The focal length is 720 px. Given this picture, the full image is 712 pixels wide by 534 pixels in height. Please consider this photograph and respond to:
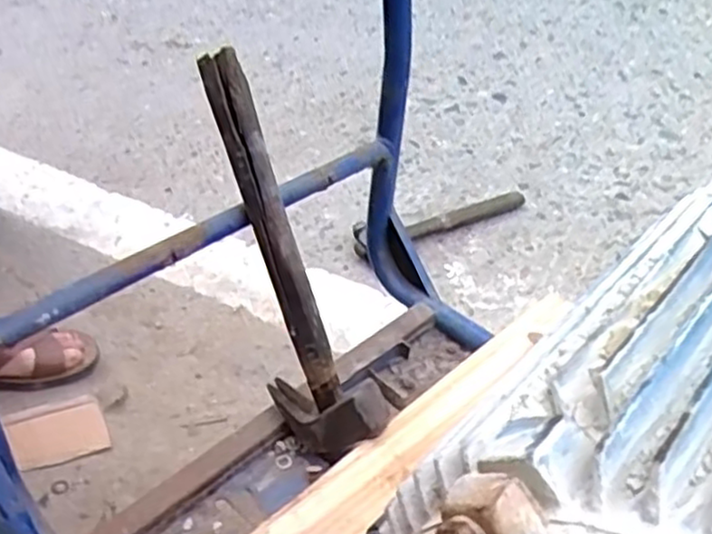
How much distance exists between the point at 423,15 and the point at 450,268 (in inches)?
38.70

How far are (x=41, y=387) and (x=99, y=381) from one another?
0.079 m

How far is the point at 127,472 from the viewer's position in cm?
94.6

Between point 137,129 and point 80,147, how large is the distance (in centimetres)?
19.5

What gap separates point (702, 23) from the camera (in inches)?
66.64

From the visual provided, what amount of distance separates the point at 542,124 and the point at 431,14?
62.3 cm

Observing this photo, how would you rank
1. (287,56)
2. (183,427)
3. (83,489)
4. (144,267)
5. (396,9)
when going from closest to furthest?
1. (144,267)
2. (396,9)
3. (83,489)
4. (183,427)
5. (287,56)

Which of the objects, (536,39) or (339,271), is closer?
(339,271)

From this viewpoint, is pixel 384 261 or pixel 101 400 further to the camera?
pixel 101 400

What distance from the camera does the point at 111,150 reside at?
1.728 metres

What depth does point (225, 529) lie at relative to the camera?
60.9 cm

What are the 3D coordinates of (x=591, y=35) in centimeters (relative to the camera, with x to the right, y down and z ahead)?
(55.8, -54.9, 173.6)

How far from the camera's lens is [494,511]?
232mm

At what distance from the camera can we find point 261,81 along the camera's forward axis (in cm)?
203.8

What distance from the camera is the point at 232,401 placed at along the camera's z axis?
1.071 metres

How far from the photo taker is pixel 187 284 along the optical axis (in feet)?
4.181

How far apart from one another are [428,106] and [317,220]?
0.464 metres

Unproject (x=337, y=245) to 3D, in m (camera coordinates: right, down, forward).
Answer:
(-0.036, -0.040, 1.351)

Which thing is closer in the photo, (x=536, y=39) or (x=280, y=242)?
(x=280, y=242)

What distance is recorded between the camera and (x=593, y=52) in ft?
5.565

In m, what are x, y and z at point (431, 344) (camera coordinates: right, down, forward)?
(0.084, 0.086, 0.807)

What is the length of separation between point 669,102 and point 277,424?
122.6cm

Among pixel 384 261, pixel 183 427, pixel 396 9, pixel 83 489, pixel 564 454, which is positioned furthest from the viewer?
pixel 183 427
